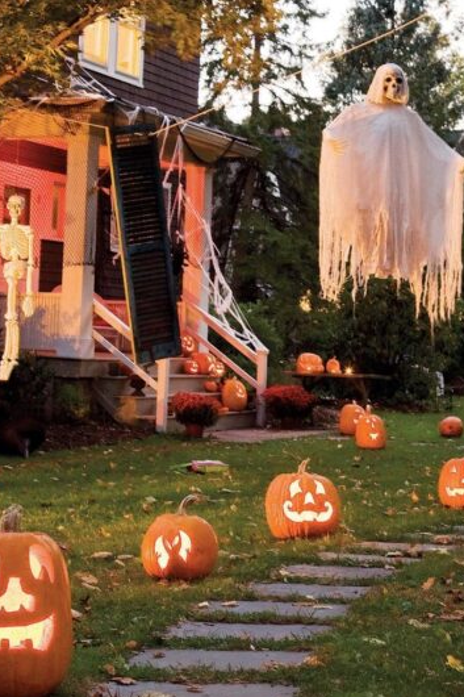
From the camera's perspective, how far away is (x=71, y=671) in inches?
172

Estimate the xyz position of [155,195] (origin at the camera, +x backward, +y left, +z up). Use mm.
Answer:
(-14511, 964, 1944)

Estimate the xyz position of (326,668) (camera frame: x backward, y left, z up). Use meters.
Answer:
(-4.38, -0.36, -1.22)

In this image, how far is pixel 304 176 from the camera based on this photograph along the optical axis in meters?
23.2

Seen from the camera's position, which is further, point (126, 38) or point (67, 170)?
point (126, 38)

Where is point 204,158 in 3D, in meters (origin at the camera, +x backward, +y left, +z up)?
(-16.64, 0.40, 2.77)

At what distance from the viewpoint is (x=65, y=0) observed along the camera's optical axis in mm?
9175

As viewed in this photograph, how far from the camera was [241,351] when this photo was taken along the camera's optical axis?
57.1 feet

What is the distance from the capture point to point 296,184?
921 inches

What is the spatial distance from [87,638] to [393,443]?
958cm

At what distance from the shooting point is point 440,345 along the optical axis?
21771 millimetres

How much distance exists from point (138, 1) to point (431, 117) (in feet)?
72.5

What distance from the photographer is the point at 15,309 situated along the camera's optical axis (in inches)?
491

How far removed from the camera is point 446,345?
2177 cm

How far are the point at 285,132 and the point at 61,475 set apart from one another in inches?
568

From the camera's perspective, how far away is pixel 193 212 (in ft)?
53.9

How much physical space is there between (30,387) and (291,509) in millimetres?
6804

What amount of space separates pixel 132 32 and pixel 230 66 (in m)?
8.72

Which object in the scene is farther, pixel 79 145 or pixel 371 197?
pixel 79 145

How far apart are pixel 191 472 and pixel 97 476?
0.96m

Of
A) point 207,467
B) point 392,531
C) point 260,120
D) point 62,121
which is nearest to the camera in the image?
point 392,531

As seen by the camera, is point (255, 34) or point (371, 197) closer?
point (371, 197)

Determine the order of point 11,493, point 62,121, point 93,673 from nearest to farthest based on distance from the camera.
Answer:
point 93,673, point 11,493, point 62,121
